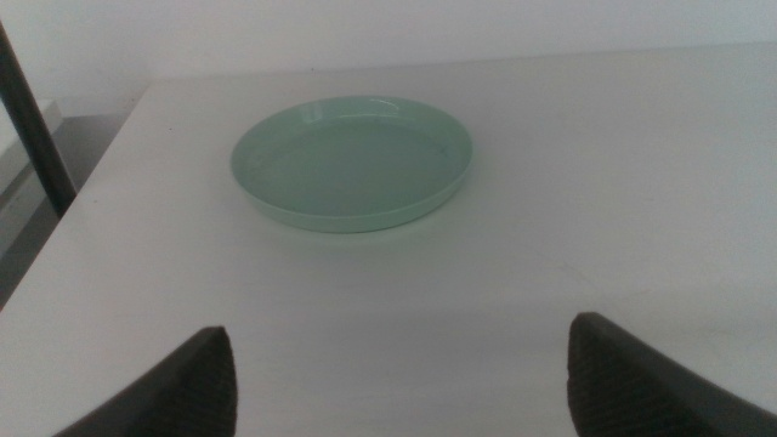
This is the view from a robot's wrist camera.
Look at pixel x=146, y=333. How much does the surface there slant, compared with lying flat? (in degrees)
Approximately 0 deg
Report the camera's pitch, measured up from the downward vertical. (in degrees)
Approximately 55 deg
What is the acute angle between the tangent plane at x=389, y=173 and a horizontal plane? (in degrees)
Approximately 1 deg
